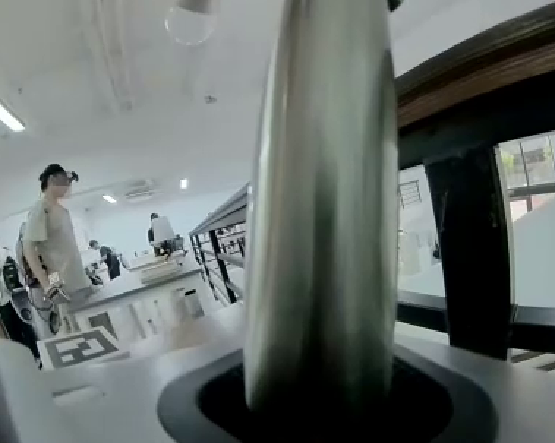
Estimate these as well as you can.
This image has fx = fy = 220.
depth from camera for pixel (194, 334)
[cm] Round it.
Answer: 49 centimeters
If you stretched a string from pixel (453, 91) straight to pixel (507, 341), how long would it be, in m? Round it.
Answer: 0.21 meters
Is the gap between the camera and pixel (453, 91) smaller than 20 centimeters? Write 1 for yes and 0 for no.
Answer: 1
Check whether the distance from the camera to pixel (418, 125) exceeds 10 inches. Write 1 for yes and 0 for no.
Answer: 0
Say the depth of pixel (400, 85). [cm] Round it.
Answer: 14 centimeters
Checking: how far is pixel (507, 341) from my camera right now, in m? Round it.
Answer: 0.10 meters
